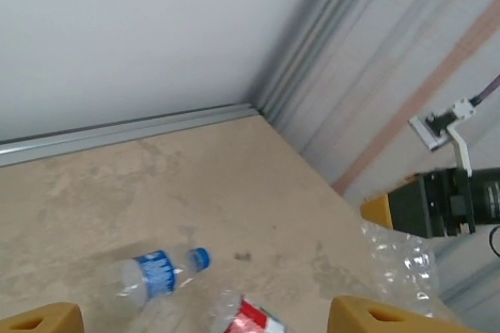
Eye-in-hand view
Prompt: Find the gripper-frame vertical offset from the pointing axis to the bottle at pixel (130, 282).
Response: down 10.1 inches

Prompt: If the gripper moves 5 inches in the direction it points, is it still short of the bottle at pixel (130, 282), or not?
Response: yep

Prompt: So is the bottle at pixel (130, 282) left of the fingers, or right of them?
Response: left

